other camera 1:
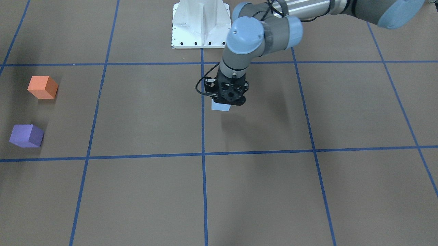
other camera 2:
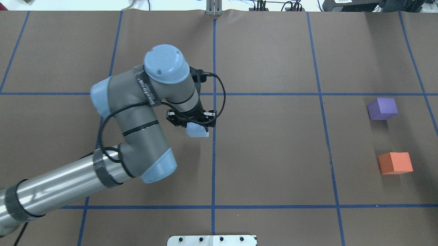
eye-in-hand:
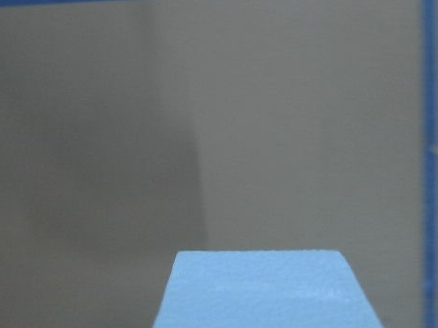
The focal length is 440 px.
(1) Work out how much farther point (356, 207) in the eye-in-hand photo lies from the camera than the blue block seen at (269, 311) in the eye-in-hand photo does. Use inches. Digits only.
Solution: 4.8
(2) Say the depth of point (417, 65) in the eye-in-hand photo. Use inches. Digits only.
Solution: 10.0
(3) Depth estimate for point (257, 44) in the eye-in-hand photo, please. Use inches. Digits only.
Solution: 9.6
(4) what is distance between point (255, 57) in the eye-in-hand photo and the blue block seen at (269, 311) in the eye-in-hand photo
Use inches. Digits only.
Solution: 5.9
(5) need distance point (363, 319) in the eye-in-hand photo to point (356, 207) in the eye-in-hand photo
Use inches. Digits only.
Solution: 5.2
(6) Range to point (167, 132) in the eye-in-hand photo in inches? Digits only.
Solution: 9.6
